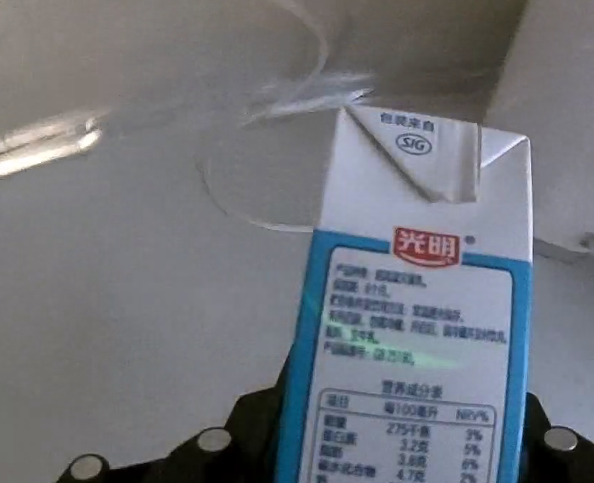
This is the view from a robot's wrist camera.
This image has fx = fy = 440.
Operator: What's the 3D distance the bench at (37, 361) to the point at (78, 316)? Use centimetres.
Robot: 4.9 centimetres
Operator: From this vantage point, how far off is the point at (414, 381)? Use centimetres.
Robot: 7.1 centimetres
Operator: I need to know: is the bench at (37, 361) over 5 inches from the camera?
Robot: Yes
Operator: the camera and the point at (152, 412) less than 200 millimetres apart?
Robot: No
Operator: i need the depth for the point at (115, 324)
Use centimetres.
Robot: 30.2 centimetres
